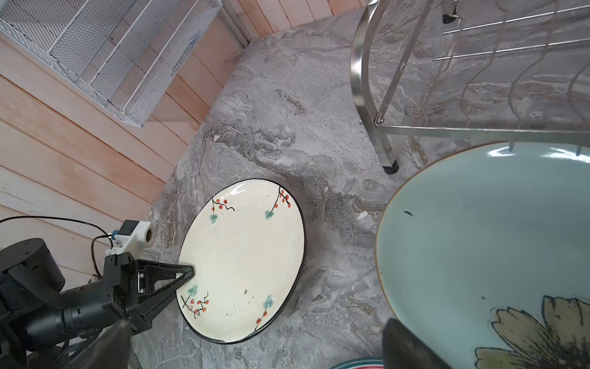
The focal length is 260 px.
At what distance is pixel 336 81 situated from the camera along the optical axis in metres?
0.46

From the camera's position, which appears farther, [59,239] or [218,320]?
[59,239]

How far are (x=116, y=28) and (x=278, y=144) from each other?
407 mm

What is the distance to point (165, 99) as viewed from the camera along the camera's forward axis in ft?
2.12

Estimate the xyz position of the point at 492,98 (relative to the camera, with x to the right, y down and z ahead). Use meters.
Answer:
(0.211, -0.086, 0.316)

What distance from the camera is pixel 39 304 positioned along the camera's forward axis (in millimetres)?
240

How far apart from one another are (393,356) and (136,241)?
0.34 metres

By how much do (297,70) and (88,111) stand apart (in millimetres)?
472

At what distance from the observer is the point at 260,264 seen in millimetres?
350

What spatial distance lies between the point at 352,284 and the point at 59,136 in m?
0.64

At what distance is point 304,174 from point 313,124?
9.0cm

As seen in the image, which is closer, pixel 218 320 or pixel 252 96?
pixel 218 320

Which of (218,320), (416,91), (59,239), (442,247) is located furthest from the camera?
(59,239)

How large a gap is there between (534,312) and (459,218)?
8.1cm

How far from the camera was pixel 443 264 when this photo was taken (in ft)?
0.84

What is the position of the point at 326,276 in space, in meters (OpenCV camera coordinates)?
(0.034, 0.100, 0.307)

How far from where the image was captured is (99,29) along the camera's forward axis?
0.45m

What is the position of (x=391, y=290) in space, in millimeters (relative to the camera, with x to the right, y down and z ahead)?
(88, 92, 255)

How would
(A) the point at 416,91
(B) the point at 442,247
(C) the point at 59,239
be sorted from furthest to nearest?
1. (C) the point at 59,239
2. (A) the point at 416,91
3. (B) the point at 442,247

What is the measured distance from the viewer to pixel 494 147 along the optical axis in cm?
27.1

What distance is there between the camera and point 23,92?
0.44 meters

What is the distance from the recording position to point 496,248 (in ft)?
0.81

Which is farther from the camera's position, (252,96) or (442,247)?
(252,96)
